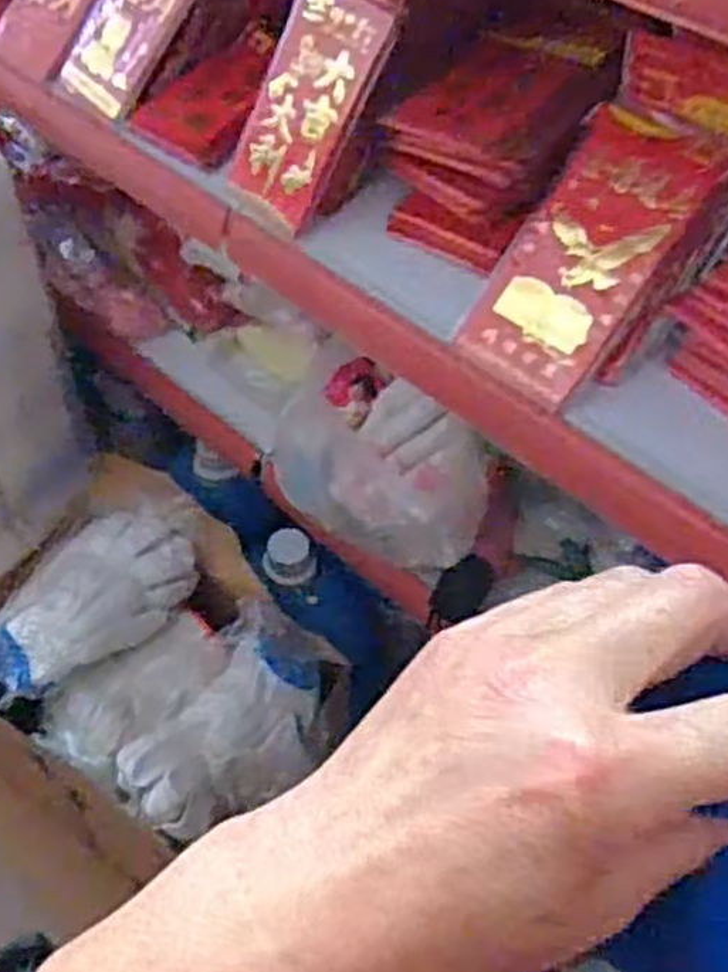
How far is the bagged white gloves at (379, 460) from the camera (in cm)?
80.5
